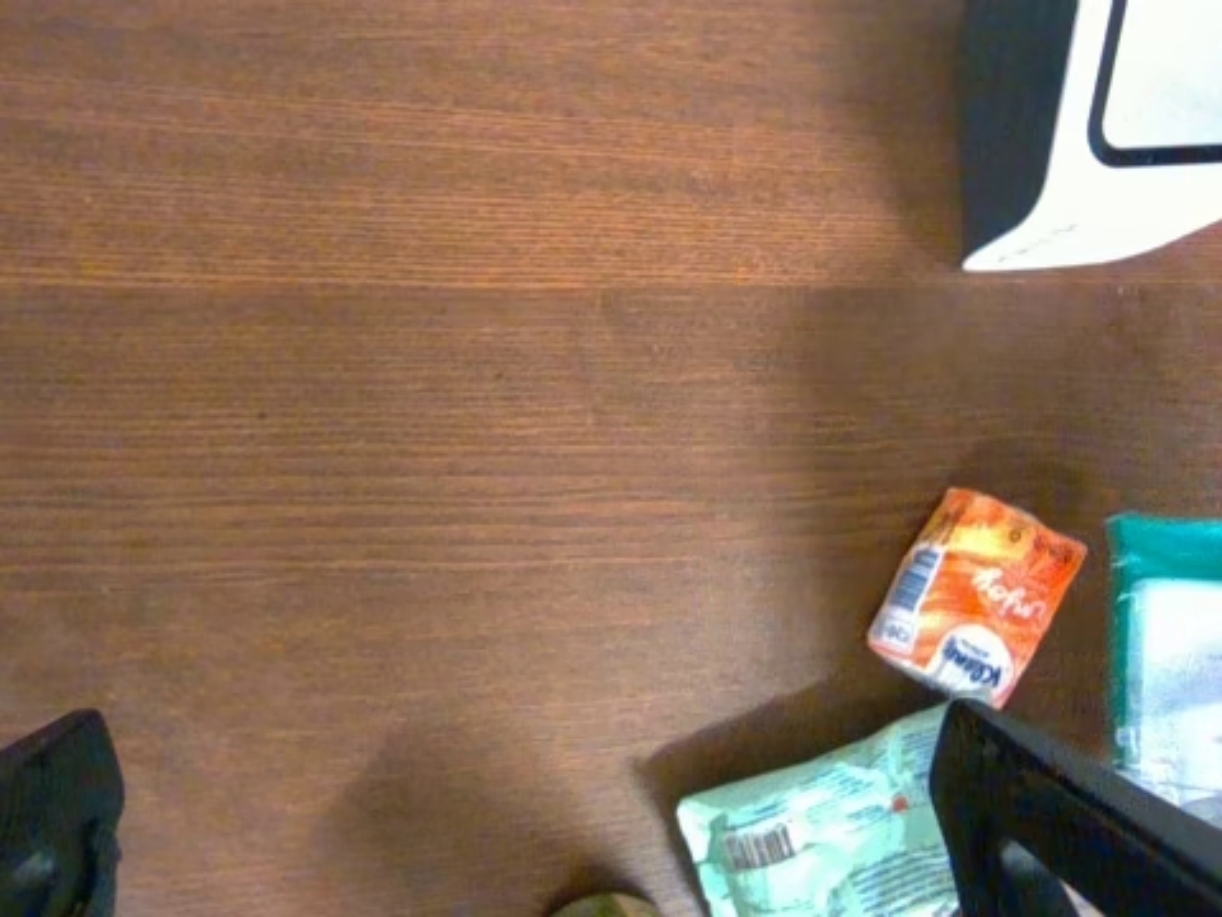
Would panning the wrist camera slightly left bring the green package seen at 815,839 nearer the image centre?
no
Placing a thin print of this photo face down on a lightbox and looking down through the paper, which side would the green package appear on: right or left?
left
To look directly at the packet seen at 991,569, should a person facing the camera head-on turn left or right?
left
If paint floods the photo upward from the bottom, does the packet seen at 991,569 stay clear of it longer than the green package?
yes
